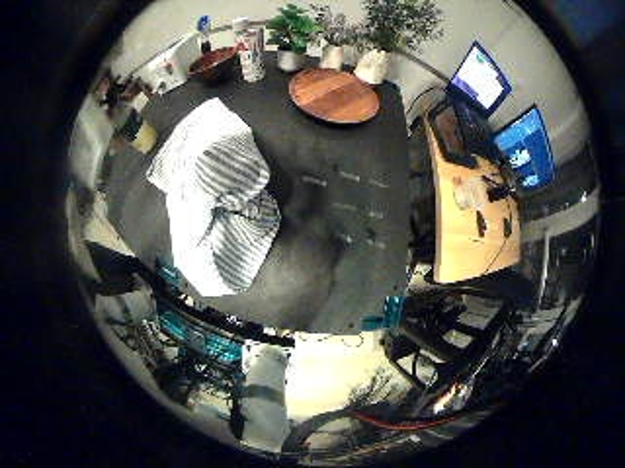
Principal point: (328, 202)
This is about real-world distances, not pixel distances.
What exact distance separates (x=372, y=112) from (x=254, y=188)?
0.357 metres

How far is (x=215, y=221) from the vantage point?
20.9cm

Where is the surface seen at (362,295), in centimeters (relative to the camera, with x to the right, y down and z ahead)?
(6.4, 20.9, 27.3)

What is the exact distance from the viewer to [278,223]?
0.271 meters

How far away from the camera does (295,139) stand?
336mm

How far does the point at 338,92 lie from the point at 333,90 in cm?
1.8

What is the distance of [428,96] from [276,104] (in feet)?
2.398

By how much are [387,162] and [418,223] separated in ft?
3.868

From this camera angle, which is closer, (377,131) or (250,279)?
(250,279)

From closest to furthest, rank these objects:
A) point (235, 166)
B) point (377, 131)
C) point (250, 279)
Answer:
point (235, 166)
point (250, 279)
point (377, 131)

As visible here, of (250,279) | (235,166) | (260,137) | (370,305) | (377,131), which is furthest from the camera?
(377,131)

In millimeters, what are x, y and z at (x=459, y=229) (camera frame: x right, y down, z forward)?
(443, 109, 397)

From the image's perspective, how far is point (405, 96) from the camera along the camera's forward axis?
608 millimetres

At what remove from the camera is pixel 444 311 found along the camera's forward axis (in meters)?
0.836

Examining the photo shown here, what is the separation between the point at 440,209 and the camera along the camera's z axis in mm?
404

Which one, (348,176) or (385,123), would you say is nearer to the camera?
(348,176)

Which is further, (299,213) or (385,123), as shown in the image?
(385,123)

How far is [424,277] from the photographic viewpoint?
720mm

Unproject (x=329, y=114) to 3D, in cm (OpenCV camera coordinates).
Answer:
(-0.8, -20.7, 33.2)

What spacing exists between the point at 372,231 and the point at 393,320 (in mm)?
245

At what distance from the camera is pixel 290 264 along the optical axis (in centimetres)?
26.4

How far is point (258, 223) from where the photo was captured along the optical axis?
0.723 feet

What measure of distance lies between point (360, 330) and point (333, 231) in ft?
0.798
